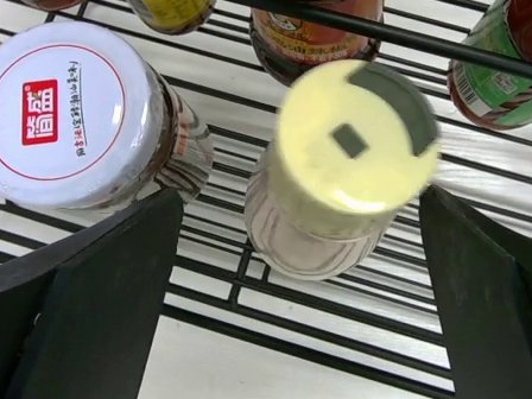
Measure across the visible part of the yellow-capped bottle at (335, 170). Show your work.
True size ~ 3.8 cm
Edges: (276, 129), (396, 213)
Apparent size = sqrt((396 - 276)**2 + (213 - 129)**2) = 146 px
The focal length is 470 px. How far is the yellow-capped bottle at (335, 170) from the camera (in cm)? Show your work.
Depth = focal length * true size / apparent size = 470 * 3.8 / 146 = 12.2 cm
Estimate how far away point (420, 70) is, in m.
0.397
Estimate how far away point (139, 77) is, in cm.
15.1
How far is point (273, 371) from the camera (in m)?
0.349
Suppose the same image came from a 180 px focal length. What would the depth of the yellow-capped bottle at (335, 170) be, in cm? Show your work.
Depth = focal length * true size / apparent size = 180 * 3.8 / 146 = 4.7 cm
